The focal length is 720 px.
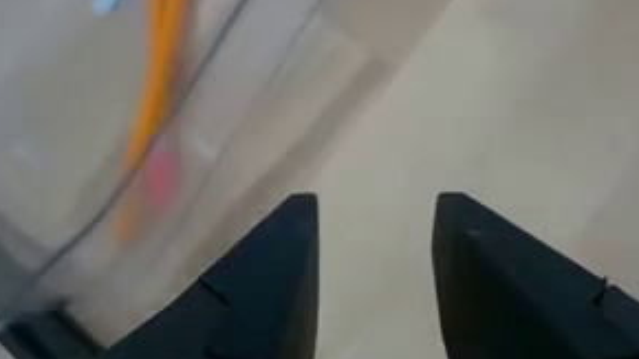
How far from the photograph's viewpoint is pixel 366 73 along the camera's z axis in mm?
296

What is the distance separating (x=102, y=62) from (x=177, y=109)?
43mm

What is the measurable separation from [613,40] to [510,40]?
1.57 inches

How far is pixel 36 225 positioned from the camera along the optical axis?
1.034ft

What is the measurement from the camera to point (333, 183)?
293 millimetres

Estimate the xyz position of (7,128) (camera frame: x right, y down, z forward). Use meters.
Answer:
(-0.142, -0.023, 0.322)

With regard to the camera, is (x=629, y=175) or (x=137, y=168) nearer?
(x=629, y=175)

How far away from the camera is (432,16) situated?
294mm

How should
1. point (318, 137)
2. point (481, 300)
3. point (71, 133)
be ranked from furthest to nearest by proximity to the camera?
point (71, 133), point (318, 137), point (481, 300)

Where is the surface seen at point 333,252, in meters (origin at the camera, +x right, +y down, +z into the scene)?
(0.006, 0.029, 0.290)

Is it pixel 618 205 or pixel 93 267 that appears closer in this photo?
pixel 618 205

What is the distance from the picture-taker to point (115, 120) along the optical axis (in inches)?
12.34

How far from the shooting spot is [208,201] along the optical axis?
0.302 meters

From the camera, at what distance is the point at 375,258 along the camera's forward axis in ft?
0.943

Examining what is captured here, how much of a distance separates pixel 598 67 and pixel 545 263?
22.3 cm

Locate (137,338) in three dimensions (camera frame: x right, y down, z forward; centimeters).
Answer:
(-1.6, 1.4, 6.6)

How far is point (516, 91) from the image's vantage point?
0.934 feet

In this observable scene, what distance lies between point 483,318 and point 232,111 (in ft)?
0.761

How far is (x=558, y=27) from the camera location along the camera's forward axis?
285 millimetres

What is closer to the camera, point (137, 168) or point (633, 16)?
point (633, 16)

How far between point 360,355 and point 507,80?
124 millimetres

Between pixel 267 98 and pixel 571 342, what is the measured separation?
0.247m

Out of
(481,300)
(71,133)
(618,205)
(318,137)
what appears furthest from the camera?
(71,133)
